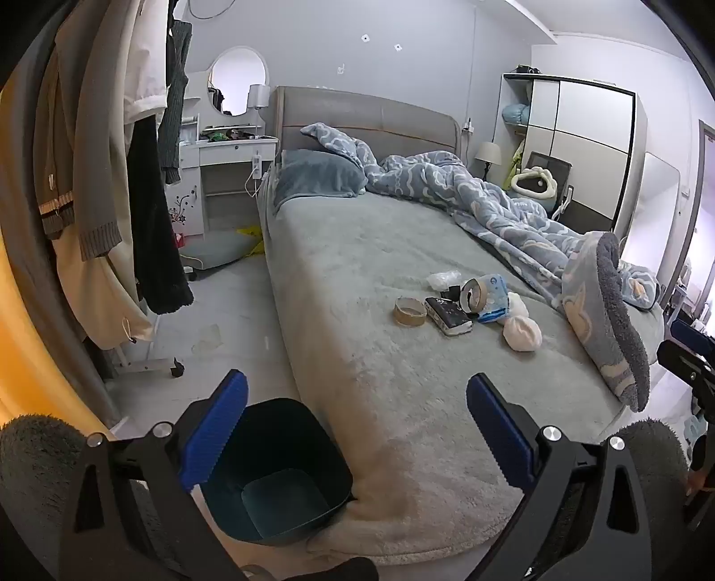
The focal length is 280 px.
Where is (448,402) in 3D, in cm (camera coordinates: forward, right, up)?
(28.2, 10.6, -12.0)

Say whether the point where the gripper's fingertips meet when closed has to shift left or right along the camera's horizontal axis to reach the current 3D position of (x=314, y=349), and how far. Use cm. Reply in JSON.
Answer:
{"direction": "left", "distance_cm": 7.2}

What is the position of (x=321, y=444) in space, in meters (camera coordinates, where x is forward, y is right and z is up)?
(0.431, -0.059, -0.260)

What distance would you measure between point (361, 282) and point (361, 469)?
0.324 m

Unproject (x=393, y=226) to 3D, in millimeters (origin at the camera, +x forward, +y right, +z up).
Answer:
(811, 117, 211)

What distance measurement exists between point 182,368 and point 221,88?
179.6 cm

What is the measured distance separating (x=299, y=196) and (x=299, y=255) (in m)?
0.497

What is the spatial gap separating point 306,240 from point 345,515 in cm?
61.9

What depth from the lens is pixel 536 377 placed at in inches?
12.28

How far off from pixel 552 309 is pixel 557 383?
9.69 inches

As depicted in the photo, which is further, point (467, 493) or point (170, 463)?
point (467, 493)

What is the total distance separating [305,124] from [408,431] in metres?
1.855

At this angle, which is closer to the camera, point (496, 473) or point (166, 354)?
point (496, 473)

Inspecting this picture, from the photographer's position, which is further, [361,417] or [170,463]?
[361,417]

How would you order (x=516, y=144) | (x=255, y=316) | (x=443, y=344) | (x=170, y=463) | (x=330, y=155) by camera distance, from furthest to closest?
(x=516, y=144) > (x=330, y=155) > (x=255, y=316) > (x=443, y=344) > (x=170, y=463)

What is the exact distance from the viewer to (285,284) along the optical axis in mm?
772

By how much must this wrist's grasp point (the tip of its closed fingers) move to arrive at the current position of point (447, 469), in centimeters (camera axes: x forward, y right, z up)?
(8.7, 8.9, -13.4)

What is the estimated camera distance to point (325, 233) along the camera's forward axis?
27.87 inches

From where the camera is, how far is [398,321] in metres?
0.404

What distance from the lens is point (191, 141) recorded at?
1.357 meters

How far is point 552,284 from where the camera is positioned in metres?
0.521

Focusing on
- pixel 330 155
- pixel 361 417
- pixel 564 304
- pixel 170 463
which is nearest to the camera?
pixel 170 463

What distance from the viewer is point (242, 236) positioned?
1.535m

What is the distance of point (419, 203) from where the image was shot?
119.3cm

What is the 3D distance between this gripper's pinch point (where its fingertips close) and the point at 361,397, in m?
0.214

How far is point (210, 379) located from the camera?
770 millimetres

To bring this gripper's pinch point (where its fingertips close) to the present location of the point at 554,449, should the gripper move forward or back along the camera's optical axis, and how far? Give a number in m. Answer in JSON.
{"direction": "back", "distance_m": 0.077}
